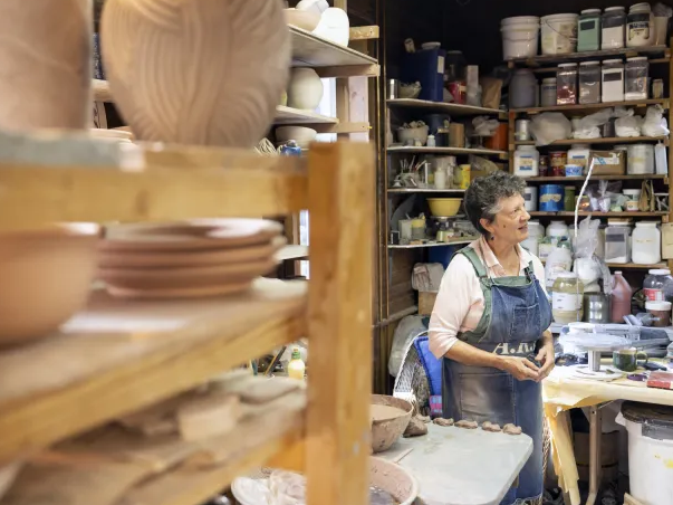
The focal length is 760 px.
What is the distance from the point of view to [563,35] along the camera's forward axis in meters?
5.71

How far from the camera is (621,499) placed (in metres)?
4.18

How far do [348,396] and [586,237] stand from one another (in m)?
5.02

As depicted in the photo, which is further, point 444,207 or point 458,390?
point 444,207

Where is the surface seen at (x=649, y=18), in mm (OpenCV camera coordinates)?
(2177, -1630, 5434)

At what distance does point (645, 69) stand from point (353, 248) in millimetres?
5188

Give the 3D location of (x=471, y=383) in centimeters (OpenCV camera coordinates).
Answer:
(57, 55, 323)

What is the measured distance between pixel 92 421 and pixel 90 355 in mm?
61

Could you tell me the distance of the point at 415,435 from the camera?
259 cm

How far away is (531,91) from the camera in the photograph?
5.89 m

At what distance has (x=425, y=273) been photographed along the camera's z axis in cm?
568

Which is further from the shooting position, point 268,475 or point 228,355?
point 268,475

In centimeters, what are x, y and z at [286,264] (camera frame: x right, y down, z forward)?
(-24, 6, 361)

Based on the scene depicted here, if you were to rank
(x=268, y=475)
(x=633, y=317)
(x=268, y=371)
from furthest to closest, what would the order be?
(x=633, y=317) → (x=268, y=371) → (x=268, y=475)

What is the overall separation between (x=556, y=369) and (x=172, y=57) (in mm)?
3384

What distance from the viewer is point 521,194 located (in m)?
3.33

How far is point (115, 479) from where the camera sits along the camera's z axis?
66 cm

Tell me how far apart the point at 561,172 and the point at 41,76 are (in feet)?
17.7

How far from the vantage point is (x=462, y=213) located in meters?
5.72

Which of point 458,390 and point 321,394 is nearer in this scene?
point 321,394

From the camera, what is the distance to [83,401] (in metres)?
0.55

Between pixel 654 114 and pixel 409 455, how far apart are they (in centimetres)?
399

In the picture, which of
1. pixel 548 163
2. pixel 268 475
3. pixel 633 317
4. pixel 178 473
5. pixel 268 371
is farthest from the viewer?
pixel 548 163
